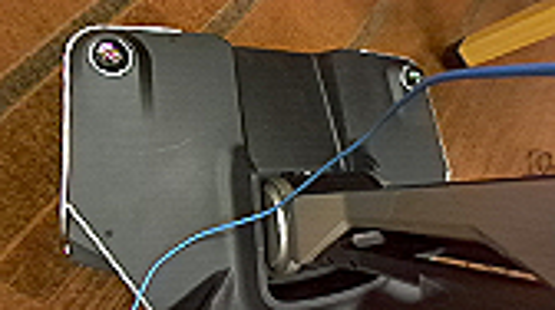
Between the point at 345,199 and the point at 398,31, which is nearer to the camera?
the point at 345,199

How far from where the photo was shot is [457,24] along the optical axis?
3.772 feet

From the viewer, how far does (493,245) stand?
17.3cm

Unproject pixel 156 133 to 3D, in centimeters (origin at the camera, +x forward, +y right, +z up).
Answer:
(40.3, -16.2, 2.9)

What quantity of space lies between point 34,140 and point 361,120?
0.646 meters

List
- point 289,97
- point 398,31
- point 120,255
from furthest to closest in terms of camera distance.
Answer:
point 398,31 → point 289,97 → point 120,255

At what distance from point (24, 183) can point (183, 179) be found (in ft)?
1.366

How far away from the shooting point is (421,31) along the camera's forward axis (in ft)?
3.502

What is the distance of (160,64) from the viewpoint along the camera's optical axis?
423 millimetres

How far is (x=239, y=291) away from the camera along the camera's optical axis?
1.242 feet

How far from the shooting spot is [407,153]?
580 millimetres

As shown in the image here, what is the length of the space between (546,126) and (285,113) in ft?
4.672

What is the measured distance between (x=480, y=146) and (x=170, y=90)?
3.798 ft

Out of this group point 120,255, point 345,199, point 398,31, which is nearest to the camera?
point 345,199

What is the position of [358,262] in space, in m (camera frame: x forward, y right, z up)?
(0.282, 0.076, -0.101)

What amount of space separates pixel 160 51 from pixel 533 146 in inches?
59.42

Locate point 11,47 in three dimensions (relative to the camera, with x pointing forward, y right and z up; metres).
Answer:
(0.608, -0.540, 0.219)

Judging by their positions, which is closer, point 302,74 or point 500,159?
point 302,74

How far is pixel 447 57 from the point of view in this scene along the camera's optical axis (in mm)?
1105

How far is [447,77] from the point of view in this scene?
0.676 ft

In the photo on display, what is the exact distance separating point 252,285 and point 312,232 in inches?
4.40

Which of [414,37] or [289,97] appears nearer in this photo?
[289,97]

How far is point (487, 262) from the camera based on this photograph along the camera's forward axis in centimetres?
20.4
